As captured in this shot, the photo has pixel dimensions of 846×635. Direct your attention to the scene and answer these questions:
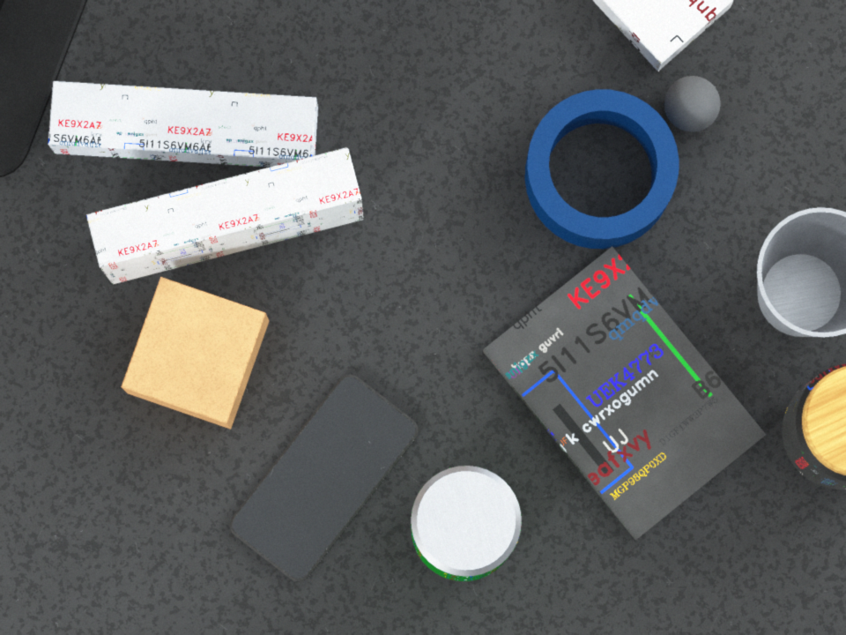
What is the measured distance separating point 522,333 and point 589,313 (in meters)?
0.050

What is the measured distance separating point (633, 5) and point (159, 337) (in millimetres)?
411

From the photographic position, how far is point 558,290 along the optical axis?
81.04 inches

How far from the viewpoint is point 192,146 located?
80.48 inches

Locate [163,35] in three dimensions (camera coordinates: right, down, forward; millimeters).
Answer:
(-187, -203, 2093)

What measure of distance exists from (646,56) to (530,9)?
0.090m

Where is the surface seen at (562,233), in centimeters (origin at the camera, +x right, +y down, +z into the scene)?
(9.9, -6.0, 205.3)

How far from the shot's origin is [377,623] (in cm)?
204.2

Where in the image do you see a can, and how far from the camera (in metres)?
(465, 523), 1.941 metres

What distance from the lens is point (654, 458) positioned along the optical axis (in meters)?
2.044

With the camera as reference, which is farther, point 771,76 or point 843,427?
point 771,76

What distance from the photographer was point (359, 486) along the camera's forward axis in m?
2.046

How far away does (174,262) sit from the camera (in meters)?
2.045

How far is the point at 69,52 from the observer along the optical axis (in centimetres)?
209.2

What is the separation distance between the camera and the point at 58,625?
80.36 inches

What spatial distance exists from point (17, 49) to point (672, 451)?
549 millimetres
